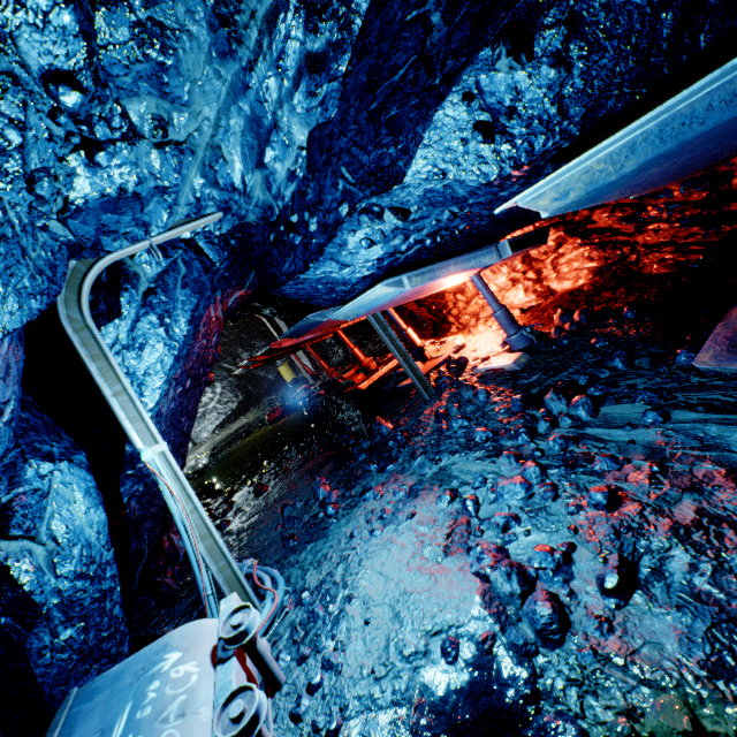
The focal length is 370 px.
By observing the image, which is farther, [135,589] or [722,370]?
[135,589]

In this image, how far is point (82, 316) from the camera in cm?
318

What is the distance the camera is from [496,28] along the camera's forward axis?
1.79 meters

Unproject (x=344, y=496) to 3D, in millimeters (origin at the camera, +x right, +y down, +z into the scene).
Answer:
(-320, 1738, 4988)

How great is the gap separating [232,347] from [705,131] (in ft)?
66.7

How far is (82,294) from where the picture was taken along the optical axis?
10.4 feet

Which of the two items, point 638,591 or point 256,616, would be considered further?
point 256,616

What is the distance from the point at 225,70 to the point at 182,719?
13.9 feet

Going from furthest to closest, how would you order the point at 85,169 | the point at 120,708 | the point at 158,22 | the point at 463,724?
the point at 85,169
the point at 120,708
the point at 158,22
the point at 463,724

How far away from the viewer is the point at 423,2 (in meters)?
2.08

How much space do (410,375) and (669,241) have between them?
4.30 metres

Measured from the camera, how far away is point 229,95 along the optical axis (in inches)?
112

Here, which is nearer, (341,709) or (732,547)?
(732,547)

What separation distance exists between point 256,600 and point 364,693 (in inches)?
61.8

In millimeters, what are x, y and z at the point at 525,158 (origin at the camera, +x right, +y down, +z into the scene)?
(956, -1279, 2242)

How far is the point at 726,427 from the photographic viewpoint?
271 cm

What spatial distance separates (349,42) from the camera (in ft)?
8.15

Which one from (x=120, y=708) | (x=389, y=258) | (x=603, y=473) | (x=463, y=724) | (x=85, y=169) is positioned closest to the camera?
(x=463, y=724)

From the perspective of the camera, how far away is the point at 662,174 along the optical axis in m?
2.58

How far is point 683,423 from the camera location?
2975 mm

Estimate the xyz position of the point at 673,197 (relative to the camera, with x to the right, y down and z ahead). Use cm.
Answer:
(429, -241, 520)

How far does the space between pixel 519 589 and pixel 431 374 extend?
4579 mm

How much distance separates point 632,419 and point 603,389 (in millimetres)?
597
